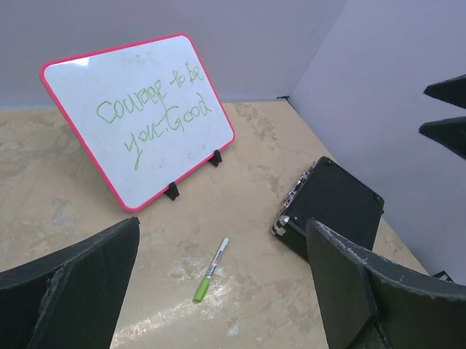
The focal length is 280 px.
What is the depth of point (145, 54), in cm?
56.7
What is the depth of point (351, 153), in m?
0.901
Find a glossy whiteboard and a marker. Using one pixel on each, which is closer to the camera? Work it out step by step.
Glossy whiteboard: pixel (141, 107), depth ≈ 54.6 cm
Marker: pixel (201, 292), depth ≈ 47.9 cm
Comparison: 47.9 < 54.6
Closer: marker
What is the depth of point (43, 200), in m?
0.482
